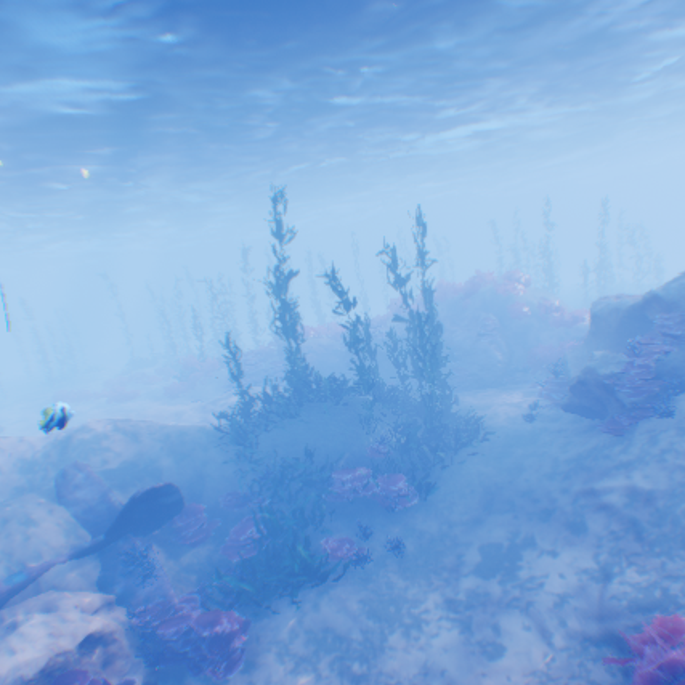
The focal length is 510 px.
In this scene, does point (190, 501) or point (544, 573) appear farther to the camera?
point (190, 501)

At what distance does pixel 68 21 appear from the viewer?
13.0 meters

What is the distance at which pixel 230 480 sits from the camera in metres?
15.5

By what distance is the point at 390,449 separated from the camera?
16.1 meters

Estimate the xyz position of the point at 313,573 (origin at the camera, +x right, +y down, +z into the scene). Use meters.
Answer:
(-0.68, 5.70, 12.17)

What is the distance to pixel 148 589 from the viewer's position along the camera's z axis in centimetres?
1171

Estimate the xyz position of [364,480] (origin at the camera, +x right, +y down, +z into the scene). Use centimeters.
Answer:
(67, 397, 1424)

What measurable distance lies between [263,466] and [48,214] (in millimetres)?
30799

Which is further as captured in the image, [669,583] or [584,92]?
[584,92]

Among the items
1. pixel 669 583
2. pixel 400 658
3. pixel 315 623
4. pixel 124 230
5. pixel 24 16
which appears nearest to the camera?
pixel 669 583

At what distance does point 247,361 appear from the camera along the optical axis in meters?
27.7

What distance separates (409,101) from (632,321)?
1387 centimetres

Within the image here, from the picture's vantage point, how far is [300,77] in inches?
736

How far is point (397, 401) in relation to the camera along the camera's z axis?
1894 cm

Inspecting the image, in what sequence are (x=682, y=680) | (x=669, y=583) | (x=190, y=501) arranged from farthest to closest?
(x=190, y=501) → (x=669, y=583) → (x=682, y=680)

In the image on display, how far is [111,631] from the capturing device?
10244mm

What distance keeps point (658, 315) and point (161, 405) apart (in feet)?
85.8

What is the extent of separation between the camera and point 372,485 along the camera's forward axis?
47.3ft

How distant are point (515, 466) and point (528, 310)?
41.9ft

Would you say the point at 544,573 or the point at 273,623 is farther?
the point at 273,623

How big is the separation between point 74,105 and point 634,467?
19879 mm

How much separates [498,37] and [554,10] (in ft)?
6.47

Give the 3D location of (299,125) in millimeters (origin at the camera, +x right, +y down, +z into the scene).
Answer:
(-1871, -9755, 24756)
